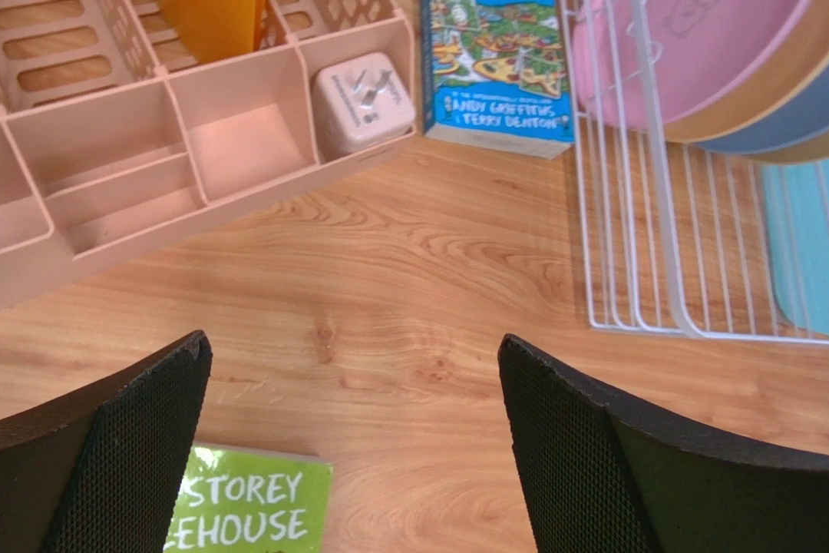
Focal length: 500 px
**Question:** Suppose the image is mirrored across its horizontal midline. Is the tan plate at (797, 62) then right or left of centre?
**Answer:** right

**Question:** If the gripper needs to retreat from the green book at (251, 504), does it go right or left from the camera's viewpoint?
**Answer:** right

